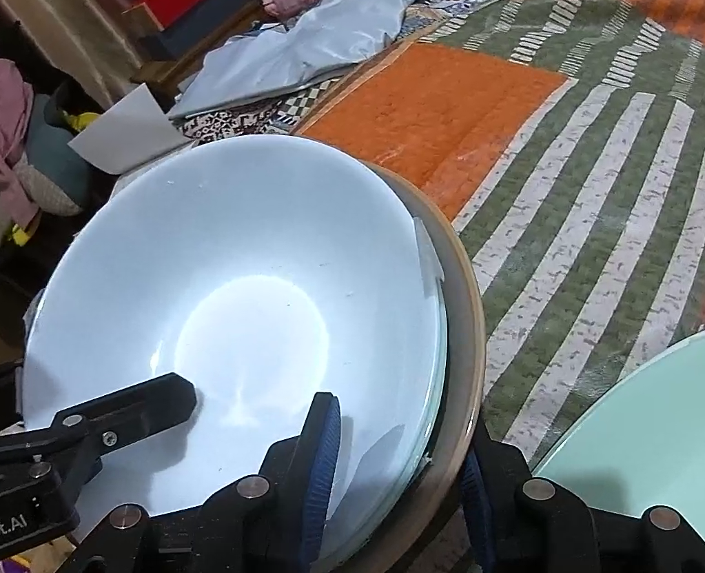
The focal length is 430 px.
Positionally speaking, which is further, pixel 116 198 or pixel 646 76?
pixel 646 76

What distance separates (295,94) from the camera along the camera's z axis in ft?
1.890

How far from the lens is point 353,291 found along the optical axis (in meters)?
0.142

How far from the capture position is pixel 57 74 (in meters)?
0.903

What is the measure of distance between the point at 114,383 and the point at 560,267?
0.594 feet

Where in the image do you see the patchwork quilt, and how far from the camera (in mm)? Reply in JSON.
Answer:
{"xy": [644, 76], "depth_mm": 183}

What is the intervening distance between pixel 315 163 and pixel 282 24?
758 millimetres

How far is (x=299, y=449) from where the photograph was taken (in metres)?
0.089

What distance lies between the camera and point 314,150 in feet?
0.438

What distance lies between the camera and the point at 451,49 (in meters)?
0.250

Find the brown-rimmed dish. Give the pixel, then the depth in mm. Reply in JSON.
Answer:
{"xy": [461, 358], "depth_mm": 96}

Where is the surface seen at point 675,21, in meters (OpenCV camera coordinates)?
(0.236, -0.206, 0.204)

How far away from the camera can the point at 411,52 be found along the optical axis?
26.3cm

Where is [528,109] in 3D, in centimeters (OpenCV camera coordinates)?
(9.0, -9.4, 19.6)

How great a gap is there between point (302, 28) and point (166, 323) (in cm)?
68.9

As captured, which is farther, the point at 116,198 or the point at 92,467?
the point at 116,198

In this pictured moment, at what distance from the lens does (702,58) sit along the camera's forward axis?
18.2 cm

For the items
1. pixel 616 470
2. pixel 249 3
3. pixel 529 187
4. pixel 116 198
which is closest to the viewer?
pixel 616 470

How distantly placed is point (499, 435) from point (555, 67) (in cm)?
21.3
